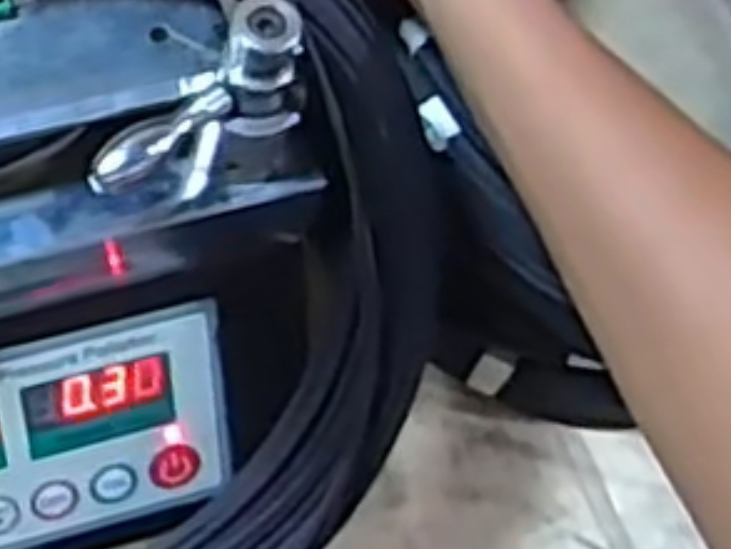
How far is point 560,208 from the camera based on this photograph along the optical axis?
43.3 cm

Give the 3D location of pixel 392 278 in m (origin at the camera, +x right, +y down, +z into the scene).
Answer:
(0.008, 0.001, 0.484)

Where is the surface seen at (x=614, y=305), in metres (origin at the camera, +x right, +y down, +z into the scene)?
(0.068, 0.009, 0.426)

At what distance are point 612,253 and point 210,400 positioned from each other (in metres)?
0.17

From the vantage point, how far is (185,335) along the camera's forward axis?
0.50 metres

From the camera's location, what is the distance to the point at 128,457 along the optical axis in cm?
51.8

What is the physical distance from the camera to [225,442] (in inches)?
21.00

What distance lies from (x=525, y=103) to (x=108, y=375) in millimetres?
170

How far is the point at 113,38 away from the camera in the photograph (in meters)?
0.43

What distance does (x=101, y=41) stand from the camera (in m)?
0.43

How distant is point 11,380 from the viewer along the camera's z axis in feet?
1.57

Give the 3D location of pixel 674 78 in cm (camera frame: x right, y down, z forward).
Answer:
(16.6, -10.7, 83.7)

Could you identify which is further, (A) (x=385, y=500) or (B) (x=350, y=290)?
(A) (x=385, y=500)

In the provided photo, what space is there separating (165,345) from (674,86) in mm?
433

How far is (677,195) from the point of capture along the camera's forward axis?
414mm

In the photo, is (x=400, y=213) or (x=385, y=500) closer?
(x=400, y=213)

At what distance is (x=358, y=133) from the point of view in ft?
1.50

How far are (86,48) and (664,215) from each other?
0.17 m

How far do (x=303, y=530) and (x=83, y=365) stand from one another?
9.3 cm

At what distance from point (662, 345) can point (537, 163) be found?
0.205ft
